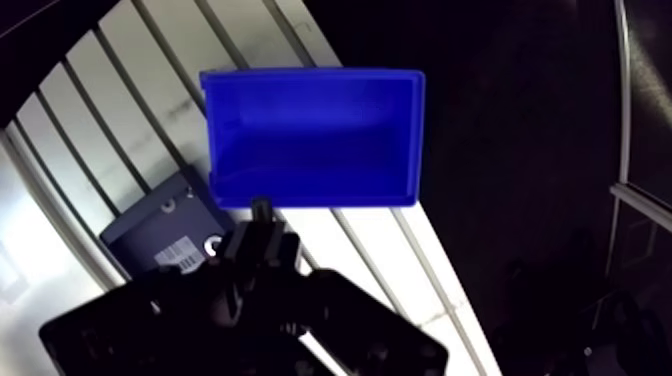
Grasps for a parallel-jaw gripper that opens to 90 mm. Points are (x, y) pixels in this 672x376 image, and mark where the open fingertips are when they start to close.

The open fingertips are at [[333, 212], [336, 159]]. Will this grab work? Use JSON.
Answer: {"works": true}

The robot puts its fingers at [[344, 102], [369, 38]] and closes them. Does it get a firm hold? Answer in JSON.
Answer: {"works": true}

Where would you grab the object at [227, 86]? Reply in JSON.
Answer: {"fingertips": [[302, 42], [314, 98]]}

